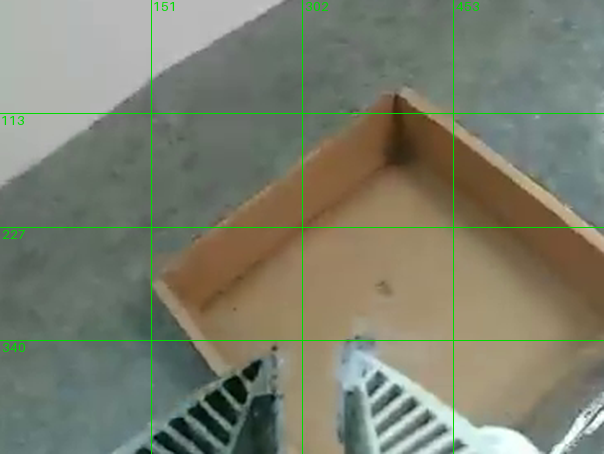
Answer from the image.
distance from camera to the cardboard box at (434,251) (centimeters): 36
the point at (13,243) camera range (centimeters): 43
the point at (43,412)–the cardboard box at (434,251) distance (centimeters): 21
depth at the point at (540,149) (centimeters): 38
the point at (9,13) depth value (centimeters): 41
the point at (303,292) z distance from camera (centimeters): 37
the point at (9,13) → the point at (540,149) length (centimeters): 30
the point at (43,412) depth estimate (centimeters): 37
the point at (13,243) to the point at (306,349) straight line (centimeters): 20
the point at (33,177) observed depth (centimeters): 46
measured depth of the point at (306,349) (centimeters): 35
